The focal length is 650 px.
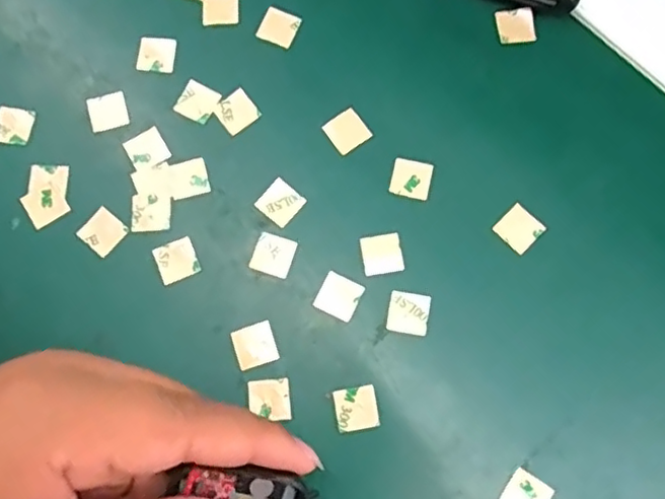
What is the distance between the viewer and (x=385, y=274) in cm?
25.5

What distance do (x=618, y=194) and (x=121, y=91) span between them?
0.208 meters

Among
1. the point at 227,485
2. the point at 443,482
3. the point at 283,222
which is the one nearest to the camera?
the point at 227,485

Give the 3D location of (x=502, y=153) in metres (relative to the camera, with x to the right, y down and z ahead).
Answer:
(0.070, -0.039, 0.266)

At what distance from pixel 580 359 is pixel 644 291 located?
3.7 cm

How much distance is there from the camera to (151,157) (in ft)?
0.873

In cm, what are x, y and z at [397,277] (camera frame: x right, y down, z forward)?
(2.6, 1.1, 25.5)

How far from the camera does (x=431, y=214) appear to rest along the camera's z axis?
0.857 feet

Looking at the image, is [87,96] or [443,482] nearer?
[443,482]

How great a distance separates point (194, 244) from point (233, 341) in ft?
0.137

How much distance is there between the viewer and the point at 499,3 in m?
0.281

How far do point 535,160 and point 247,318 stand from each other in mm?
132

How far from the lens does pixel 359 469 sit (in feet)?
0.780

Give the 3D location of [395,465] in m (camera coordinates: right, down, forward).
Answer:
(0.023, 0.079, 0.238)

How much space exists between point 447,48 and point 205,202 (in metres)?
0.122

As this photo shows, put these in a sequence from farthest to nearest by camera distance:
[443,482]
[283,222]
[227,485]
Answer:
[283,222] > [443,482] > [227,485]

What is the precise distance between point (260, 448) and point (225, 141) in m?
0.129

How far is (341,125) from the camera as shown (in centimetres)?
26.8

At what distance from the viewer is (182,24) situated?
280 mm

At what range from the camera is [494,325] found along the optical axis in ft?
0.823

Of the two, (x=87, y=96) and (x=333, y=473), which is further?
(x=87, y=96)

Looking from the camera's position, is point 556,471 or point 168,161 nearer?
point 556,471

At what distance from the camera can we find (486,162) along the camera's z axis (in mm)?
266
